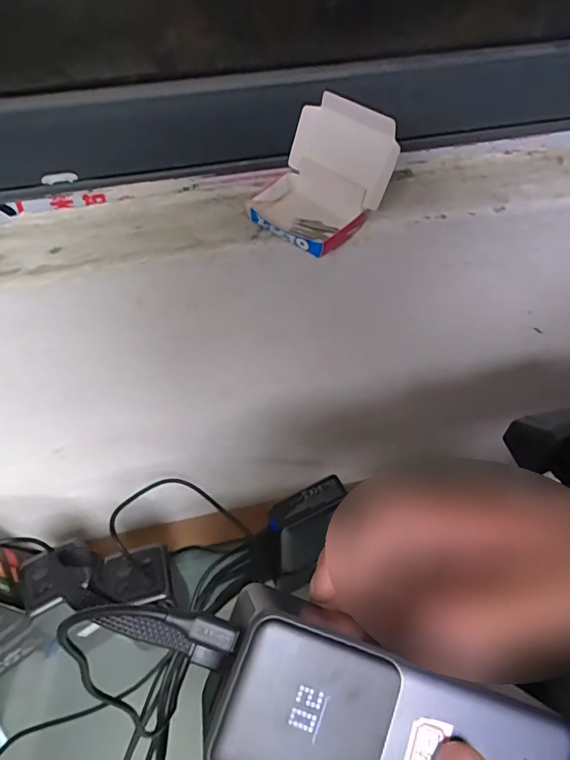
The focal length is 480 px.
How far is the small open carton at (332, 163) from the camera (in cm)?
29.5
